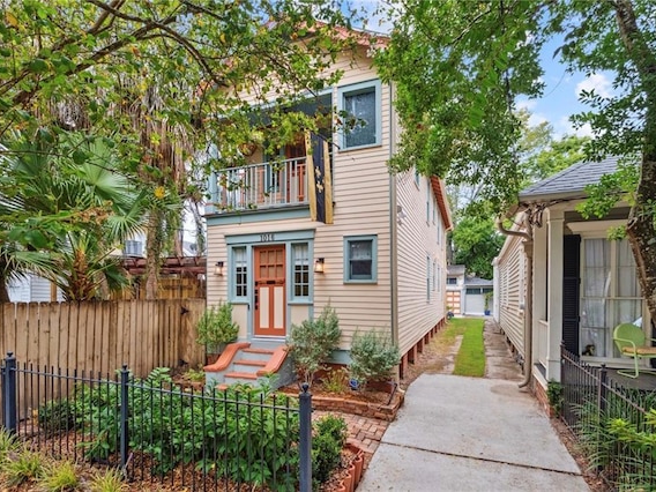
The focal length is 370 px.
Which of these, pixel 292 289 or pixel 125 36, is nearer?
pixel 125 36

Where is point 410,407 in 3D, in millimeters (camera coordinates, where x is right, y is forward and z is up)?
(1429, 6432, -2793)

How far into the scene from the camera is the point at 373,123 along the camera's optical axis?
783 centimetres

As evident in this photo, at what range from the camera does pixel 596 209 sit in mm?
4048

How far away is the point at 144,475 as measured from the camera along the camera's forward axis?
377cm

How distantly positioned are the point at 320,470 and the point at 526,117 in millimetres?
27319

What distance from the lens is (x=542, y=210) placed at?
20.7ft

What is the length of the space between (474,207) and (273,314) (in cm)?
499

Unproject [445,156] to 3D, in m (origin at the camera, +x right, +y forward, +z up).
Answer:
(1.73, 5.48, 1.32)

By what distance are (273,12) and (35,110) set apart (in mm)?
3869

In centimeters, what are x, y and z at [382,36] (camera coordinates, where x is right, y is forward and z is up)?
(87, 586, 332)

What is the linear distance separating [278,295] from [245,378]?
6.43ft

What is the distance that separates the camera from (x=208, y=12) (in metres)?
3.27

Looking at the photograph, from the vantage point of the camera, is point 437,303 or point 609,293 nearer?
point 609,293

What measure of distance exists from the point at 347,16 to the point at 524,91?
2.32 m

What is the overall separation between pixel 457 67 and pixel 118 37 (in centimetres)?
325

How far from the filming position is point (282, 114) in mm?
4698

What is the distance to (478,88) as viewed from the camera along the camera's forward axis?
3.59 m

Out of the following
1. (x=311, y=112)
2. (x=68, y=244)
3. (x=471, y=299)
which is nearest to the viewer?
(x=68, y=244)

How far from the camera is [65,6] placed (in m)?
3.81

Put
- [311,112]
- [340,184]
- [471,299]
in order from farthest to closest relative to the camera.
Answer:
1. [471,299]
2. [311,112]
3. [340,184]

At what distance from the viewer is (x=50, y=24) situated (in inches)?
114
